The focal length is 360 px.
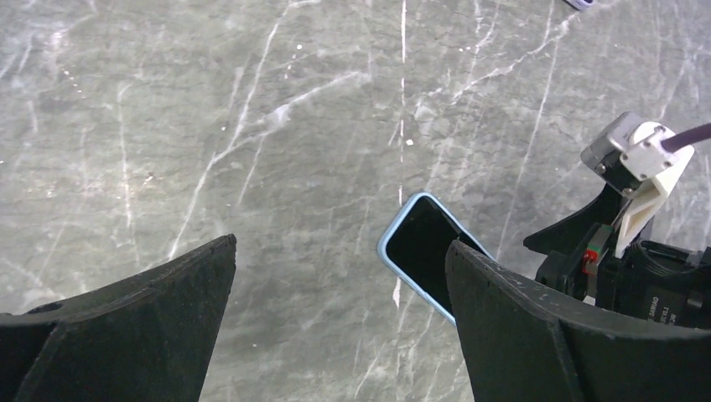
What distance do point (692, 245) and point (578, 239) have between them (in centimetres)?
37.8

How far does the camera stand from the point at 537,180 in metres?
0.406

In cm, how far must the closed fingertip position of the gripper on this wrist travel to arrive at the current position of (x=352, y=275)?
16.5

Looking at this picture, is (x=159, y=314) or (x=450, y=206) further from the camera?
(x=450, y=206)

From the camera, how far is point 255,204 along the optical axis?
0.914ft

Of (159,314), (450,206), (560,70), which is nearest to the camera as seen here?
(159,314)

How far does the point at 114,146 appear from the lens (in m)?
0.243

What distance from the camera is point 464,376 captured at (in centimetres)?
34.8

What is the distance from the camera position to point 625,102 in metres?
0.485

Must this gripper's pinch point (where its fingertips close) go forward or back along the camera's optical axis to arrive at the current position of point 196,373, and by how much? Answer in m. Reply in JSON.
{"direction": "back", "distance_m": 0.035}

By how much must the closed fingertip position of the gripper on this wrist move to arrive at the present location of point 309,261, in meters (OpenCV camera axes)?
(-0.030, 0.030, 0.144)

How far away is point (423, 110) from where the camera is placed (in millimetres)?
348

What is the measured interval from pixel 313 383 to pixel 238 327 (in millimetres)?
77

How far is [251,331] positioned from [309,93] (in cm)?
19.5

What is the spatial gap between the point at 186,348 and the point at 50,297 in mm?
184

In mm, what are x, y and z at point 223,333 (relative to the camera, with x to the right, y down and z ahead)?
(-96, 96, 264)

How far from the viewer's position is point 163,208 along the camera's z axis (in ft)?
0.830

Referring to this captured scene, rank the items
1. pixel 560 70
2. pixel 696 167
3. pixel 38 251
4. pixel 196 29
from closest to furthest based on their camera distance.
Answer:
pixel 38 251 < pixel 196 29 < pixel 560 70 < pixel 696 167

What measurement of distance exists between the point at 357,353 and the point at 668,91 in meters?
0.594

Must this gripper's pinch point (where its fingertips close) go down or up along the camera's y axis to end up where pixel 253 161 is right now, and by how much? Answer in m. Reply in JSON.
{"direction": "up", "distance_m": 0.050}

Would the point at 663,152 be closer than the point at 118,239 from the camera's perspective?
Yes

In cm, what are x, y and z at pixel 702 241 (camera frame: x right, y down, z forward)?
(52.8, 5.8, 54.4)

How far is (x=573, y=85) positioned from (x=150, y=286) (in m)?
0.504

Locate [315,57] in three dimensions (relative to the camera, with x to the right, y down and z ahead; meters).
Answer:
(-0.033, -0.124, 0.306)

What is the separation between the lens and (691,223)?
1.752 ft

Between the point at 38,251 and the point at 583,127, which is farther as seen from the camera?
the point at 583,127

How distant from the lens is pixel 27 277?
22.0 centimetres
